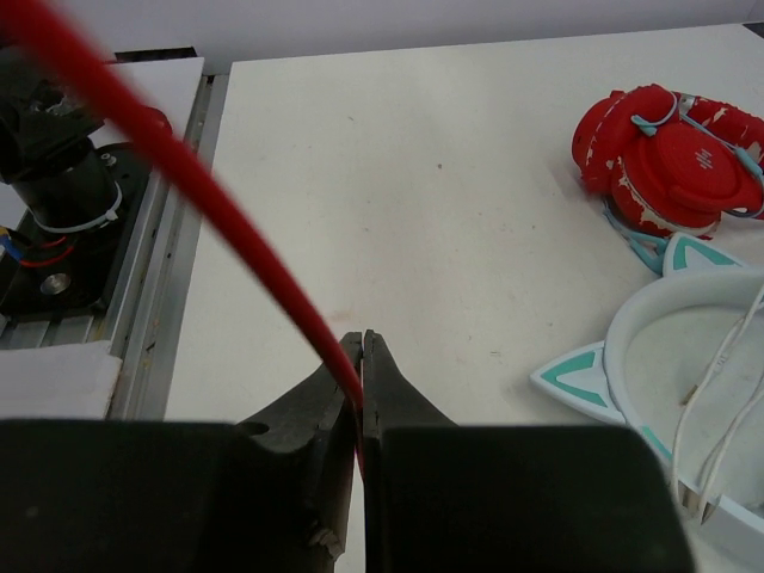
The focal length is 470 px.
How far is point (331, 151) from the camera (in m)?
0.44
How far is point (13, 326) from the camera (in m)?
0.32
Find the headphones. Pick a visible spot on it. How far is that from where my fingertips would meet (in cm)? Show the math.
Where the fingertips would meet: pixel (362, 345), depth ≈ 14.9 cm
Headphones: pixel (677, 158), depth ≈ 32.3 cm
Forward = object depth - fingertip depth = 32.3 - 14.9 = 17.4 cm
Right of the fingertips ≈ 21.2 cm
Down from the fingertips ≈ -11.1 cm
Total distance = sqrt(forward^2 + right^2 + down^2) = sqrt(17.4^2 + 21.2^2 + (-11.1)^2) = 29.6 cm
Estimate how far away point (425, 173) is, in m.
0.42
